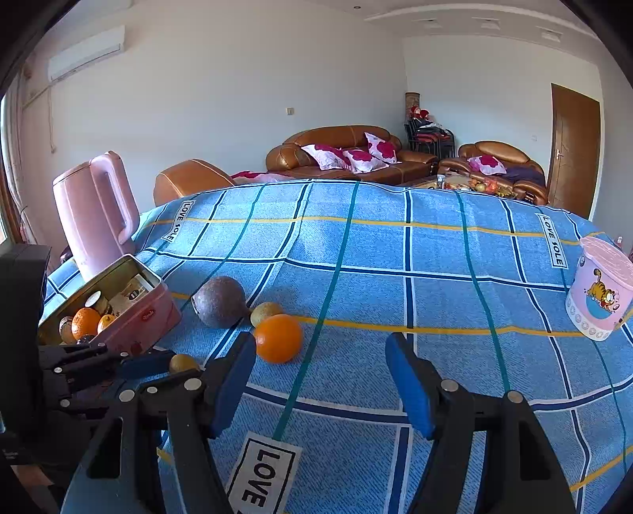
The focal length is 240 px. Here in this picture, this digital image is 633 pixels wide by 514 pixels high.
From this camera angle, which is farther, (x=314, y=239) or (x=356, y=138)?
(x=356, y=138)

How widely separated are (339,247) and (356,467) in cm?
23.2

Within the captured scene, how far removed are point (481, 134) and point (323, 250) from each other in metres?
4.085

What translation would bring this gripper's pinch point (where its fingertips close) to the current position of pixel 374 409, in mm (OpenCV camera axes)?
(34, 53, 8)

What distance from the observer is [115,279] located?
0.256 m

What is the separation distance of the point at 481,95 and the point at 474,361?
428.9cm

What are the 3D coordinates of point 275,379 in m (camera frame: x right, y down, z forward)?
(-0.033, 0.078, 0.164)

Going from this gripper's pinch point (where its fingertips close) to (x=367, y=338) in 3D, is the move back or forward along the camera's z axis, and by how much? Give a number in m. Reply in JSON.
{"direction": "forward", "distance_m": 0.060}

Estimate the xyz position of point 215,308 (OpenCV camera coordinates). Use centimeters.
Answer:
(-8.7, 3.0, 18.8)

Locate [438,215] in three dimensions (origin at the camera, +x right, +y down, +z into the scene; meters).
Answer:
(0.158, -0.075, 0.289)

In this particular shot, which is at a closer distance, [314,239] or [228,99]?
[314,239]

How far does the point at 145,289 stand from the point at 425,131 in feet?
12.876

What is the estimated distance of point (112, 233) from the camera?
31.5cm

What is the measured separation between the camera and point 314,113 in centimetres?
245.9

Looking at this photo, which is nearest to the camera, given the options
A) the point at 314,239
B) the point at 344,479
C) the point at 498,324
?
the point at 344,479

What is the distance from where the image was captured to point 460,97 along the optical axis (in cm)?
263.2

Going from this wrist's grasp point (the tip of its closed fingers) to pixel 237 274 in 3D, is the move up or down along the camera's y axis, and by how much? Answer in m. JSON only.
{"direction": "up", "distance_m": 0.034}

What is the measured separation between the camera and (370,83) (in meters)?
2.735

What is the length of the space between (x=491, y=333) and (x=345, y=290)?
14.7 cm

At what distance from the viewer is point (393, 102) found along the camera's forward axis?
3134 millimetres

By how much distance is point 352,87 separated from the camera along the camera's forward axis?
2.595 m

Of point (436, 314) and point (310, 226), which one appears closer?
point (436, 314)

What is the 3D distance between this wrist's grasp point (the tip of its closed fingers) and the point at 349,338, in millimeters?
69

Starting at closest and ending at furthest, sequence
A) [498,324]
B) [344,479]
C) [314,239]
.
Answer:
[344,479]
[498,324]
[314,239]

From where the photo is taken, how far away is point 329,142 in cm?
242.7

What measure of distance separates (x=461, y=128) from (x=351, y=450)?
170.41 inches

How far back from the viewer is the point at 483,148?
2.559 m
